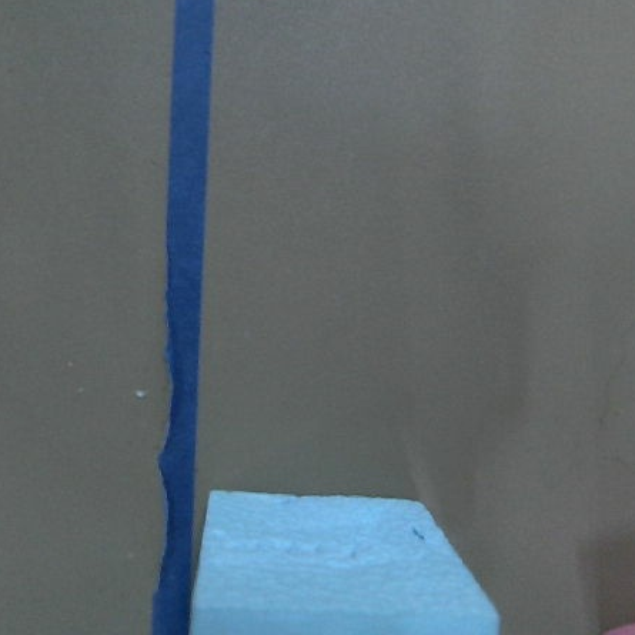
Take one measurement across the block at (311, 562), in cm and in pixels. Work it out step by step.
Actual size ≈ 5.7 cm
Opposite edges: (200, 562), (461, 562)
Size in pixels = 461 - 200 = 261 px
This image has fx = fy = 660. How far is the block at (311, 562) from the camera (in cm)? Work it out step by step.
Depth = focal length * actual size / size in pixels = 660 * 5.7 / 261 = 14.4 cm
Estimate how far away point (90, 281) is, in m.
0.173
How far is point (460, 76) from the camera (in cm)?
17.5
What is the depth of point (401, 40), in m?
0.173
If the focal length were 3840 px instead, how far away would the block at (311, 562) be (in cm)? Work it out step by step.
Depth = focal length * actual size / size in pixels = 3840 * 5.7 / 261 = 83.9 cm
